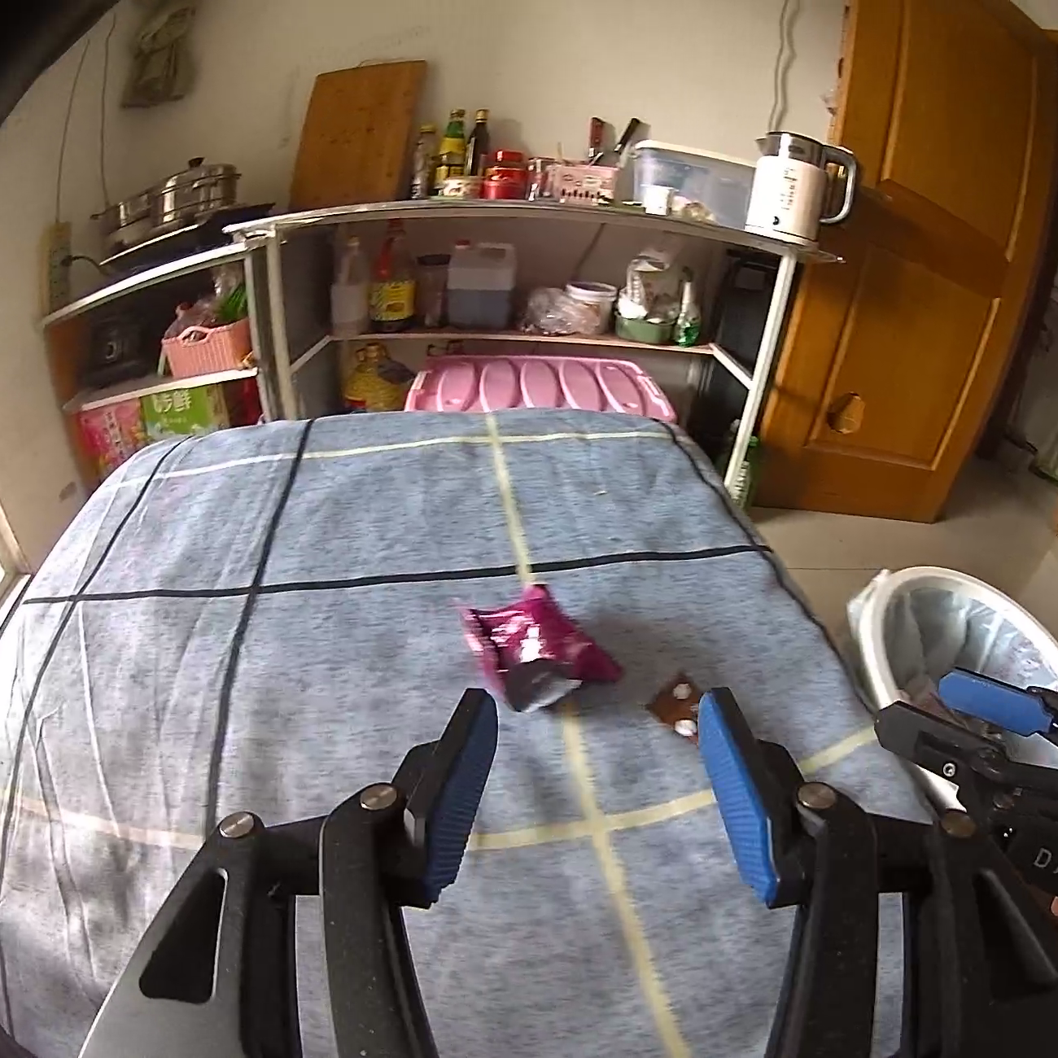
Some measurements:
* **the crumpled magenta snack wrapper at [536, 652] vs the wooden door nearer camera:** crumpled magenta snack wrapper
* **measured distance the covered table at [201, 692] to the brown snack wrapper at [677, 706] (centimeters):** 24.2
* **camera depth of the brown snack wrapper at [677, 706] (centimeters):** 22.7
* **estimated width of the crumpled magenta snack wrapper at [536, 652] (centimeters):** 4.8
* **the covered table/the pink storage box closer to camera:** covered table
